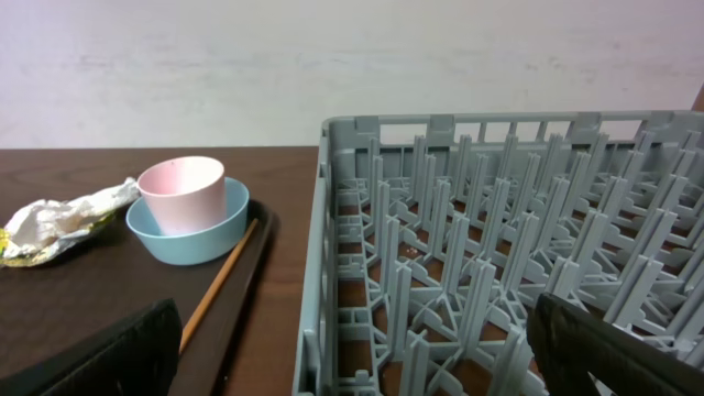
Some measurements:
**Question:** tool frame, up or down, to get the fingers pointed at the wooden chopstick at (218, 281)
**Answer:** Go down.

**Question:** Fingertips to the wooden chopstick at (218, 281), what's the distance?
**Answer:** 26.3 cm, roughly.

